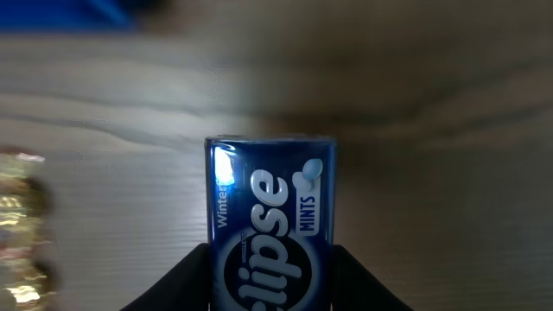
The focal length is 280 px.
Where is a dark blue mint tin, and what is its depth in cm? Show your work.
Position in the image: (270, 175)
Edges: (208, 223), (333, 223)
Apparent size = 333 - 208 = 125 px
Real size ≈ 3.4 cm
Distance from the camera = focal length × real size / apparent size = 280 × 3.4 / 125 = 7.6 cm
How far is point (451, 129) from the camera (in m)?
0.170
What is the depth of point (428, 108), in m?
0.167
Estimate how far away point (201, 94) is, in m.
0.161
